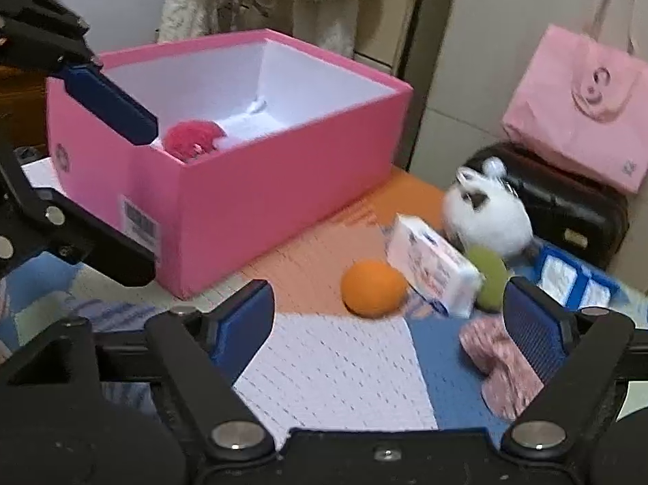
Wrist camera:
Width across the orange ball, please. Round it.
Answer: 5 cm
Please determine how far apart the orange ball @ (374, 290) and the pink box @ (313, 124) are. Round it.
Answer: 13 cm
